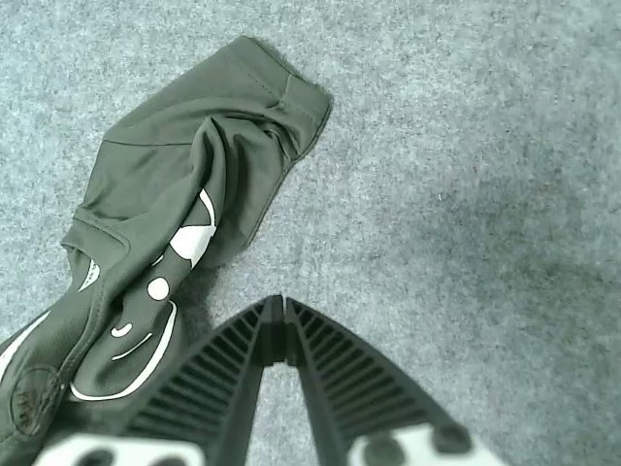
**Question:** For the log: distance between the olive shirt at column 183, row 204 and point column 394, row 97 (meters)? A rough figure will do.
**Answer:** 0.13 meters

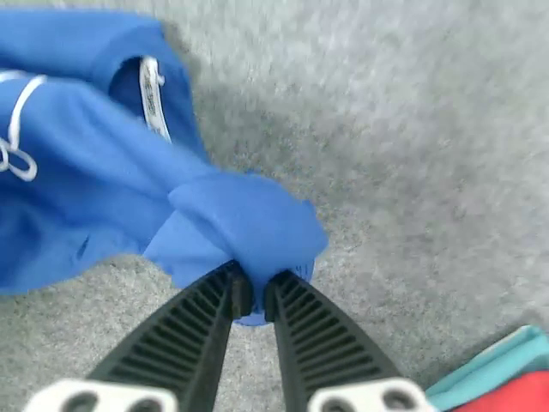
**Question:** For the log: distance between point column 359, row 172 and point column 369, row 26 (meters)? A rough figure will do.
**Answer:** 0.09 meters

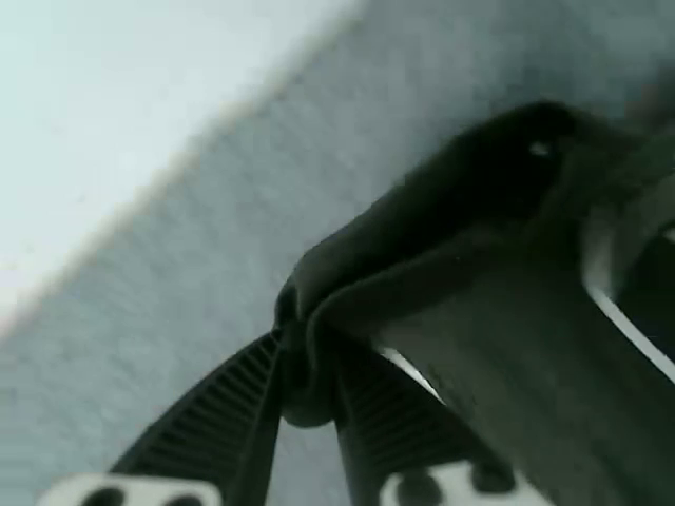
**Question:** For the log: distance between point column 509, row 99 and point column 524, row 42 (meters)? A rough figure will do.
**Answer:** 0.03 meters

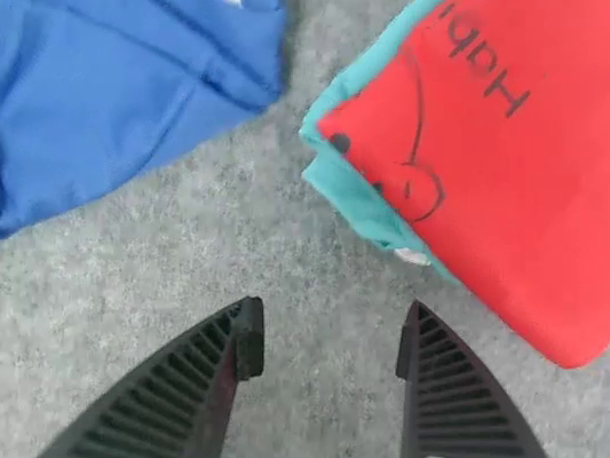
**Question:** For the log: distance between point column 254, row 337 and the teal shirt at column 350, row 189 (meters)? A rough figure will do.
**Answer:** 0.12 meters

